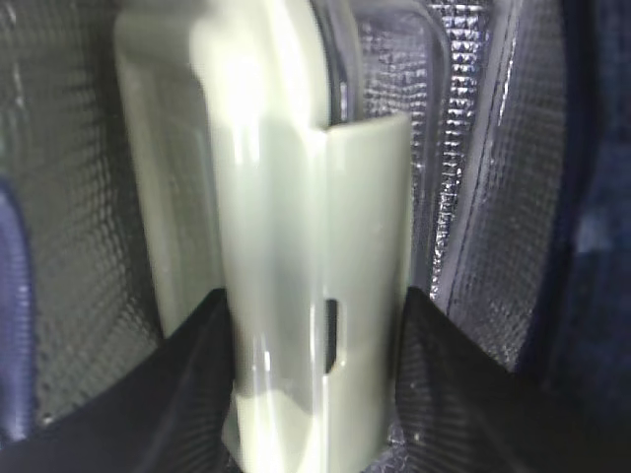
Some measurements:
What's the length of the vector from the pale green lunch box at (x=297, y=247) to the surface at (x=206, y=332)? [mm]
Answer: The real-world distance between the pale green lunch box at (x=297, y=247) and the surface at (x=206, y=332) is approximately 24 millimeters.
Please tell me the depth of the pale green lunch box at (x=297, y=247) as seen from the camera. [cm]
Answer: Looking through the camera, the pale green lunch box at (x=297, y=247) is about 9.3 centimeters away.
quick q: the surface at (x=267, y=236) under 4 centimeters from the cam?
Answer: No
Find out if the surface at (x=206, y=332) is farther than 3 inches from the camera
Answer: Yes
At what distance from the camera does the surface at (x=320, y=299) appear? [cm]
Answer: Seen from the camera, the surface at (x=320, y=299) lies at a depth of 9.6 centimeters.
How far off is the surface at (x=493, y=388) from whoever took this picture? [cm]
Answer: Measured from the camera, the surface at (x=493, y=388) is 7.6 centimeters away.
